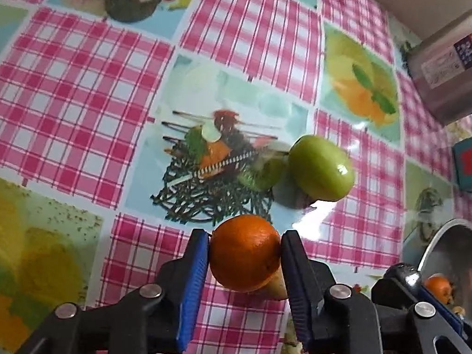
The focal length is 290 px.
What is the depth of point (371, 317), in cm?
6.5
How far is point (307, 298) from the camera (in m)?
0.078
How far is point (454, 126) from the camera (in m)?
0.351
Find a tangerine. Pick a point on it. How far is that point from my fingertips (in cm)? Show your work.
Where the fingertips would meet: pixel (240, 235), depth: about 13.1 cm
Tangerine: pixel (245, 252), depth: about 11.5 cm
Ahead = object depth - fingertip depth = 11.5 - 13.1 = -1.6 cm
Right of the fingertips: about 0.2 cm
Down from the fingertips: about 0.3 cm
Total distance = sqrt(ahead^2 + right^2 + down^2) = sqrt((-1.6)^2 + 0.2^2 + 0.3^2) = 1.6 cm
